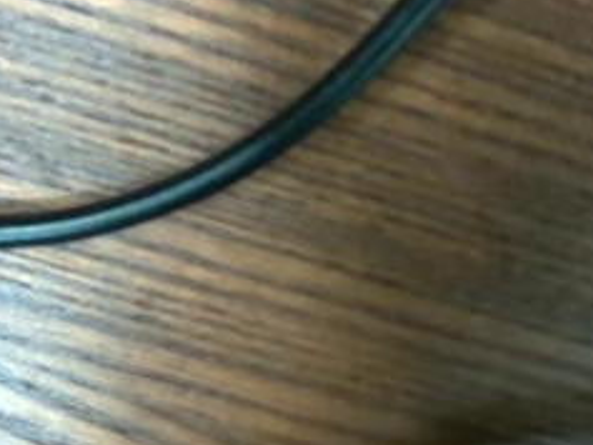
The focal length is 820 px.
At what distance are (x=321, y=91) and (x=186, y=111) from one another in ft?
0.045

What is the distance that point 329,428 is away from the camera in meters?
0.090

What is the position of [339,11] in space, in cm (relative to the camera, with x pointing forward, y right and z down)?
(7.9, 0.4, -2.0)

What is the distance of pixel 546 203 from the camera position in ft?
0.274

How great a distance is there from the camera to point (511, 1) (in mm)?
78

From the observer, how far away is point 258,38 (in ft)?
0.264

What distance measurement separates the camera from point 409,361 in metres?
0.088

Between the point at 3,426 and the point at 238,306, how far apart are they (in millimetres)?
31

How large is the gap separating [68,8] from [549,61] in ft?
0.152

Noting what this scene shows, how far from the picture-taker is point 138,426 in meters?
0.091

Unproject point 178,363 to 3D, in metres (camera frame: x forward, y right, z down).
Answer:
(0.089, -0.013, 0.016)

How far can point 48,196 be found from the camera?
0.277ft

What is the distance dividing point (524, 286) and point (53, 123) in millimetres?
51

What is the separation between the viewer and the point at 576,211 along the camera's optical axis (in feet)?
0.274

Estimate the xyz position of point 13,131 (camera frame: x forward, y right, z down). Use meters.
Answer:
(0.083, -0.028, -0.009)

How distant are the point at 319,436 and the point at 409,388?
12 millimetres

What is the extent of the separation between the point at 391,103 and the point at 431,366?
0.029 metres

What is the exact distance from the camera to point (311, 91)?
7.9 cm
